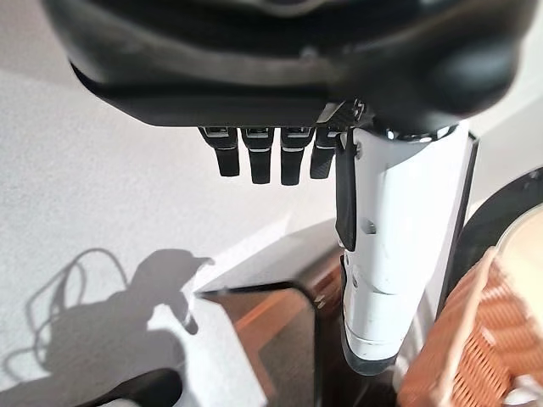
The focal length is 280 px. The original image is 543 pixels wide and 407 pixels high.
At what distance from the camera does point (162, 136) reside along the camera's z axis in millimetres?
685

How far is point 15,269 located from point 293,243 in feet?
1.731

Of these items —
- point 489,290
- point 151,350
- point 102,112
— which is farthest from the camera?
point 102,112

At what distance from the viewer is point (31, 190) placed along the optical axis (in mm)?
504

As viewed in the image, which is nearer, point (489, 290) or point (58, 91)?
point (489, 290)

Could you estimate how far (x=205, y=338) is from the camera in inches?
20.09

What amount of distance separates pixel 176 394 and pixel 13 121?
60.5 cm

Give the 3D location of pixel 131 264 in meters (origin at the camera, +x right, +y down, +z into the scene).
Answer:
(-0.275, 0.122, 0.515)

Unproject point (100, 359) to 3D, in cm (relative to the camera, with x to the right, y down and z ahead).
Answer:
(-28.0, 25.2, 43.3)

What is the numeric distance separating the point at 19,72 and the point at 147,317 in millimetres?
610

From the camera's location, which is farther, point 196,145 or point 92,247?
point 196,145

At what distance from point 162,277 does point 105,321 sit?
0.110 metres

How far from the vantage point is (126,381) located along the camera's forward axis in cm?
43.2

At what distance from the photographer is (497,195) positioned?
0.536m

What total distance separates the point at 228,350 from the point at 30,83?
711 millimetres

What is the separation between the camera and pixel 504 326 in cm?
32.5

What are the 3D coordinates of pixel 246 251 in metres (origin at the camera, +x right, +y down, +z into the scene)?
(-0.074, 0.120, 0.634)

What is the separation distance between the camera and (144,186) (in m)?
0.600

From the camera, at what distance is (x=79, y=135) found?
593mm

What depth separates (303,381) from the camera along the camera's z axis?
0.548 metres

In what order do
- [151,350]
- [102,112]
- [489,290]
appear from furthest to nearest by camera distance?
[102,112], [151,350], [489,290]

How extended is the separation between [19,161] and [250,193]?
0.464 m

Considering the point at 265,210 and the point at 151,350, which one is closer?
the point at 151,350
